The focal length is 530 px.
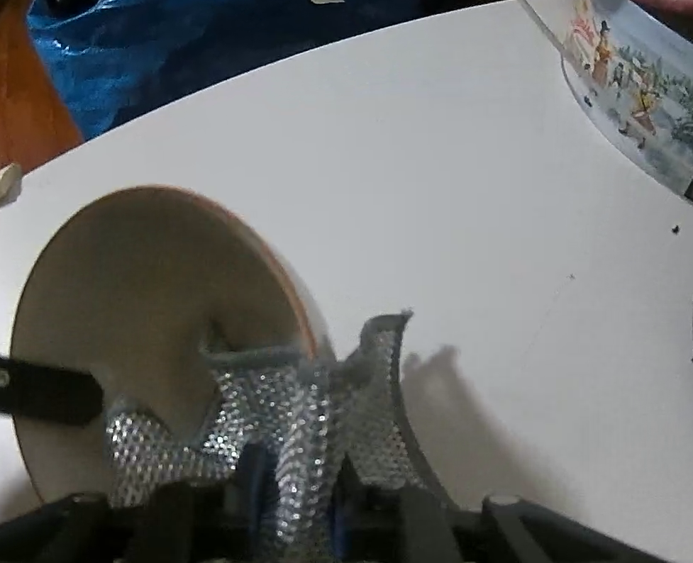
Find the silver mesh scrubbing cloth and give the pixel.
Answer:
(287, 422)

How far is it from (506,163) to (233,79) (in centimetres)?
17.8

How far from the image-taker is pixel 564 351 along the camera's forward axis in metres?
0.205

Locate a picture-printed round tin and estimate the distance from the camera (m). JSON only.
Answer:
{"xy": [642, 111], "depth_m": 0.241}

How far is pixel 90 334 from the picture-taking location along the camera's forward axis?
146mm

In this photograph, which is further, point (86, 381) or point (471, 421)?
point (471, 421)

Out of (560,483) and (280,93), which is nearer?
(560,483)

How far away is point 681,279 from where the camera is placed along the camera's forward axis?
222 millimetres

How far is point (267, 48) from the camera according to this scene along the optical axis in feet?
1.379

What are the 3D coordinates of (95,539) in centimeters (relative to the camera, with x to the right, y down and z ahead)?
(-3.8, 4.0, 6.8)

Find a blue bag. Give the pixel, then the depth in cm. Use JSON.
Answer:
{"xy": [189, 25], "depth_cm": 38.5}

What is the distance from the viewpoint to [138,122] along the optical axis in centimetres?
30.5

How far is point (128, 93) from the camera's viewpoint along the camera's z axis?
422 millimetres

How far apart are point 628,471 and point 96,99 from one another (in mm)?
490

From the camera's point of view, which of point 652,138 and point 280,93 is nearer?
point 652,138

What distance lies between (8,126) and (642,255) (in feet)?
6.299

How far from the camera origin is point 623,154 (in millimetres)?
269

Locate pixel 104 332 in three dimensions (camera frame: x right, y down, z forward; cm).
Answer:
(-7.3, 1.5, 14.8)

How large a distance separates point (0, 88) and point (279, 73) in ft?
6.631

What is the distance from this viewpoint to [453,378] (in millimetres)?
201
